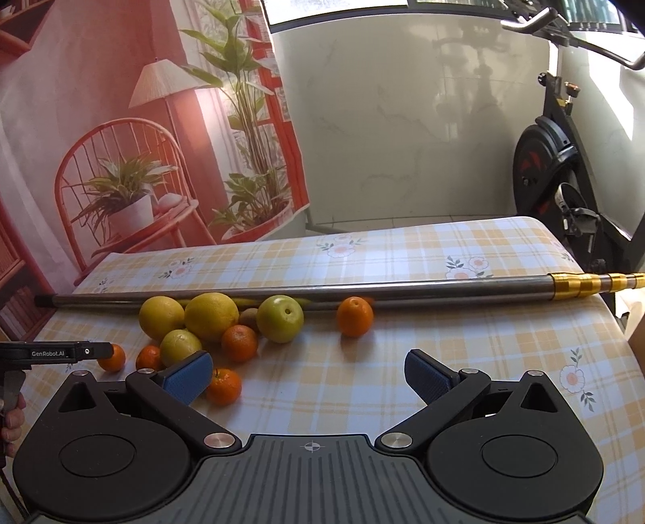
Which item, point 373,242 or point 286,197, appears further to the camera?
point 286,197

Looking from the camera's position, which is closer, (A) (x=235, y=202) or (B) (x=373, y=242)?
(B) (x=373, y=242)

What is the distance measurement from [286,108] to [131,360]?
1.054 meters

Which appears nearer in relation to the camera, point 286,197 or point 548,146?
point 548,146

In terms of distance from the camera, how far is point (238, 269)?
1.434 ft

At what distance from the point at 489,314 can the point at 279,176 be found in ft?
3.263

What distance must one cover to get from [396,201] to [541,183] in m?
0.705

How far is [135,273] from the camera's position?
0.509m

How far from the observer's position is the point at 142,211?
0.751m

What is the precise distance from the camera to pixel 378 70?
995 mm

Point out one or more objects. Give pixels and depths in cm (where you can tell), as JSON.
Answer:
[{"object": "exercise bike", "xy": [560, 173]}, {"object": "lone orange", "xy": [355, 317], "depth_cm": 27.5}]

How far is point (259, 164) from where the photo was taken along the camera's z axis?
102.6cm

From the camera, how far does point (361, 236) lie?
448 mm

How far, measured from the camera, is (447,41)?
0.847 m

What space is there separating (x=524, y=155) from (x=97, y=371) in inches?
55.49

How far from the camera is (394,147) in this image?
3.913 ft

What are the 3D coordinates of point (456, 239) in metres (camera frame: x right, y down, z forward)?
(0.206, -0.060, 0.385)

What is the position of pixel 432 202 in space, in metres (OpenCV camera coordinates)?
(0.588, -0.376, 1.321)
